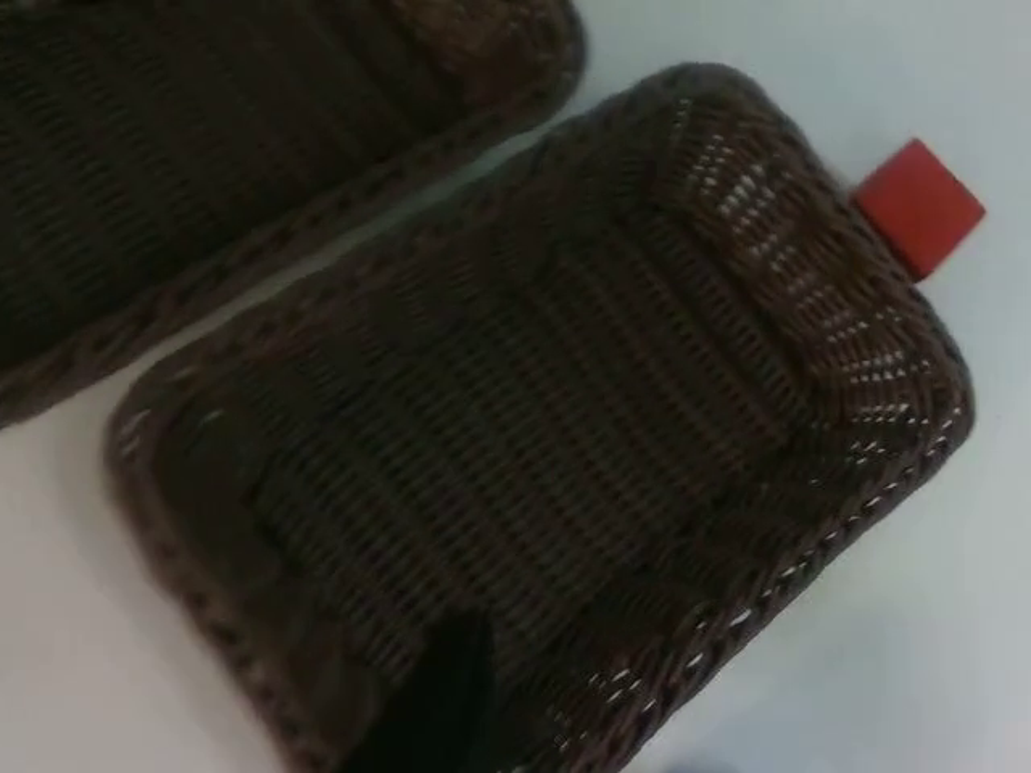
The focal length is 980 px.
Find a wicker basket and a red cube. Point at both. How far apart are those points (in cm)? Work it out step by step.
Wicker basket: pixel (603, 403), depth ≈ 40.9 cm
Red cube: pixel (914, 200), depth ≈ 43.1 cm
Offset in the image plane ≈ 16.2 cm
Depth offset = 43.1 - 40.9 = 2.2 cm
Straight-line distance = √(offset in the image plane² + depth offset²) = √(16.2² + 2.2²) = 16.3 cm
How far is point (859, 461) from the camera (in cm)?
39.2
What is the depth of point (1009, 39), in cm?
54.0
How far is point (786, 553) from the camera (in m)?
0.36
